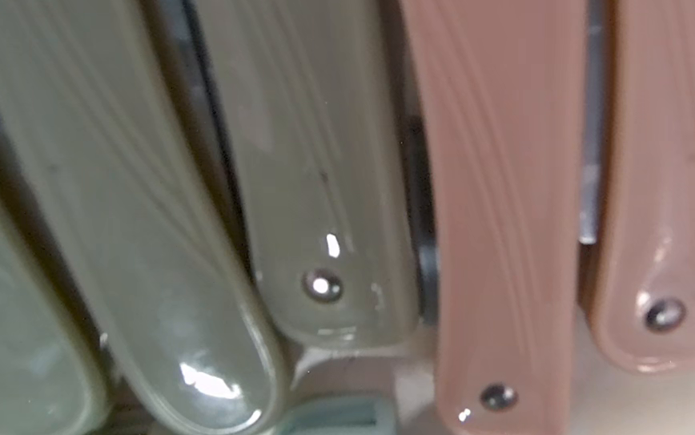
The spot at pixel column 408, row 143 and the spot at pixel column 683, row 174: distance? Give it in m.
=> 0.035 meters
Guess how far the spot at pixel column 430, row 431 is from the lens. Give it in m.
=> 0.096 meters
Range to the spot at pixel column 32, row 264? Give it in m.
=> 0.083 meters
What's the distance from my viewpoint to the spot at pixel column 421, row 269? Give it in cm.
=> 7.6 centimeters
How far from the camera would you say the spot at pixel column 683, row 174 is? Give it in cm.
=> 6.2 centimeters
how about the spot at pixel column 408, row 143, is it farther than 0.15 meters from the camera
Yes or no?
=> no
